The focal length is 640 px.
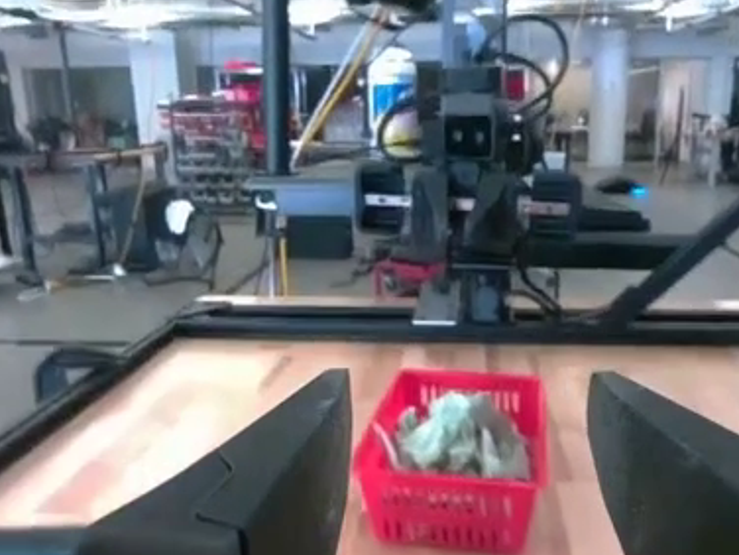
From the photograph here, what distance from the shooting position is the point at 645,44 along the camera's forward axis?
3.72 meters

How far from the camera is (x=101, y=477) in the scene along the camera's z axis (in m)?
0.47

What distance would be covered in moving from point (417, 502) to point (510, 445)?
9.5 cm

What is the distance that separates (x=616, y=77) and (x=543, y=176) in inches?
137.47

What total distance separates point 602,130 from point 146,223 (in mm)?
2921

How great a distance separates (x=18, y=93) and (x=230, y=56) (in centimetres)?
138.0

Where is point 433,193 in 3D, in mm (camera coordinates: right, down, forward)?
(52, -67, 513)

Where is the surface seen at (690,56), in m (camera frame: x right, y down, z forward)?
(1.952, -1.344, 3.735)

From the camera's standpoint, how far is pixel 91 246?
181.84 inches

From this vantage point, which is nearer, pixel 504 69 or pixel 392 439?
pixel 392 439

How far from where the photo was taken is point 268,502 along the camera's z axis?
64mm

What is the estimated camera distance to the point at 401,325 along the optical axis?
28.69 inches

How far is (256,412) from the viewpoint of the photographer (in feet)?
1.86

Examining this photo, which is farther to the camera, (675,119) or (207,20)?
(207,20)

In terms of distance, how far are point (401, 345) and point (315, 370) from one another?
11.1 cm

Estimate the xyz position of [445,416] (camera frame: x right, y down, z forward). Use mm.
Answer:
(50, 91, 415)

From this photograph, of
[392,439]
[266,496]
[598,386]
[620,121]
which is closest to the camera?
[266,496]

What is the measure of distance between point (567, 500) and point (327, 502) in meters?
0.38

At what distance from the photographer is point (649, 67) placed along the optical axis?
12.244 ft

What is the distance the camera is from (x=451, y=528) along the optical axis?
364 mm

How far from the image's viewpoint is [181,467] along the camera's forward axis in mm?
483

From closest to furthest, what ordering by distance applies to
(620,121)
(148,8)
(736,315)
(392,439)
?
1. (392,439)
2. (736,315)
3. (620,121)
4. (148,8)

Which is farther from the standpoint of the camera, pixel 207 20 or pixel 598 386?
pixel 207 20
